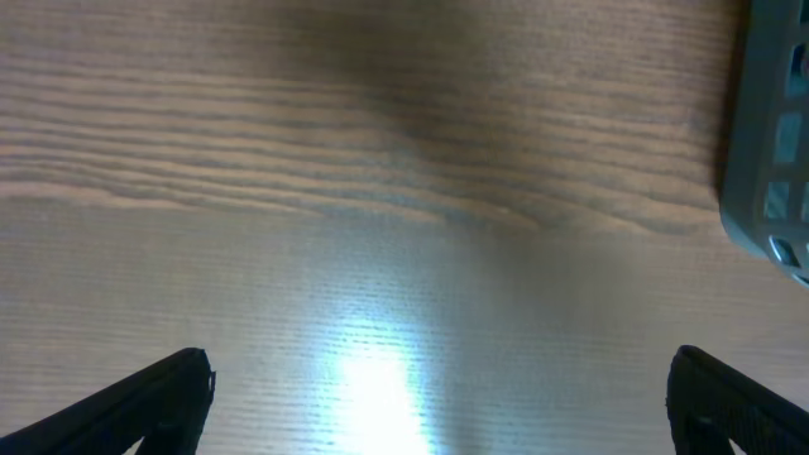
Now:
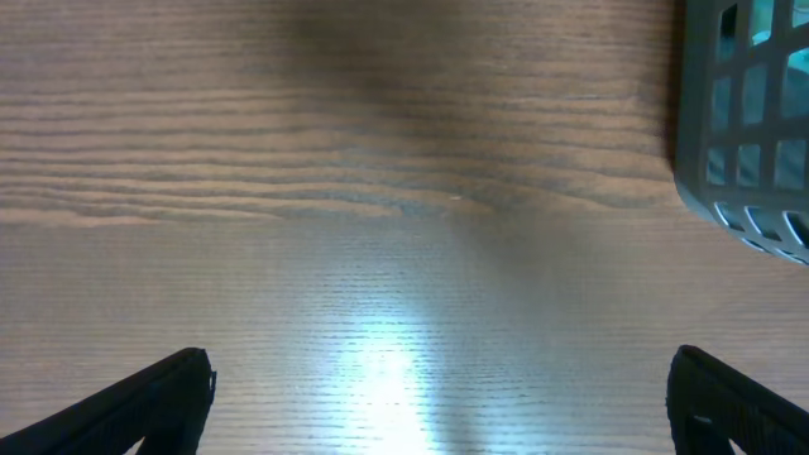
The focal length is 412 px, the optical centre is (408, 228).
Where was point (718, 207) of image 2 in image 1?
[773, 242]
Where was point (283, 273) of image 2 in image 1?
[319, 272]
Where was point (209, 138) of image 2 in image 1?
[256, 127]
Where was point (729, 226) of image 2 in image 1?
[782, 262]
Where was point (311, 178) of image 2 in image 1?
[357, 177]
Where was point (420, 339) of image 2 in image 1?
[449, 350]
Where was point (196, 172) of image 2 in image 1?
[239, 161]
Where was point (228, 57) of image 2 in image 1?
[284, 46]
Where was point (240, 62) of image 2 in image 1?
[296, 52]
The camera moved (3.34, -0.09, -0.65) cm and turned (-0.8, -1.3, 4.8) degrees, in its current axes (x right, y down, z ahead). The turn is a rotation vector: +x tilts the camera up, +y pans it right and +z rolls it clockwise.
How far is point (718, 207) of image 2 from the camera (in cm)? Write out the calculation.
In image 1: (773, 242)
Lens distortion: small
Without the rotation = (773, 242) rotated by (0.8, 1.3, -4.8) degrees = (790, 205)
Shift in x = 790 - 718 = 72 px
Pixels from centre = 790 - 408 = 382 px
Depth = (focal length * move right - pixels from centre * move ahead) / shift = (412 * 3.34 - 382 * (-0.65)) / 72 = (1376.08 - (-248.3)) / 72 = 1624.38 / 72 = 22.6 cm
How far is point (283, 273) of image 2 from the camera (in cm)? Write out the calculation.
In image 1: (319, 272)
Lens distortion: small
Without the rotation = (319, 272) rotated by (0.8, 1.3, -4.8) degrees = (333, 273)
Shift in x = 333 - 283 = 50 px
Pixels from centre = 333 - 408 = -75 px
Depth = (focal length * move right - pixels from centre * move ahead) / shift = (412 * 3.34 - (-75) * (-0.65)) / 50 = (1376.08 - 48.75) / 50 = 1327.33 / 50 = 26.5 cm
